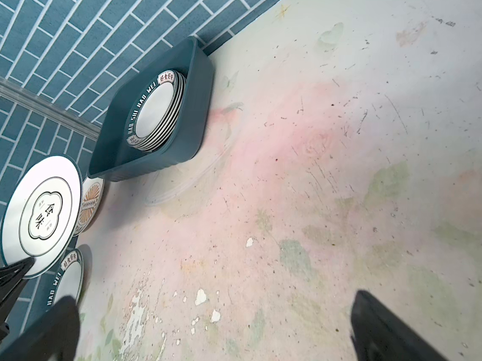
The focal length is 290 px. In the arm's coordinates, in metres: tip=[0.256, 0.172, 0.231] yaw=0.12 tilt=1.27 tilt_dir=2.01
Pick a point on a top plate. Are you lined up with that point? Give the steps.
Top plate: pixel (46, 198)
Going straight down, the gripper lands at: (416, 349)
Offset right in the image: about -0.399 m
Offset up in the image: about 0.203 m
Image right, in the arm's axes = (cos(yaw), sin(yaw)) = (cos(0.12), sin(0.12)) = (0.993, 0.120)
Image up, in the arm's axes = (-sin(yaw), cos(yaw)) = (-0.120, 0.993)
Move = offset right * image right + offset up * image up = -0.399 * (0.993, 0.120) + 0.203 * (-0.120, 0.993) = (-0.421, 0.154) m
Target = tip + move = (0.256, 0.172) + (-0.421, 0.154) = (-0.165, 0.326) m
Length of the move = sqrt((-0.421)^2 + 0.154^2) = 0.448 m
Lined up (within 0.02 m)? 0.448 >= 0.02, so no
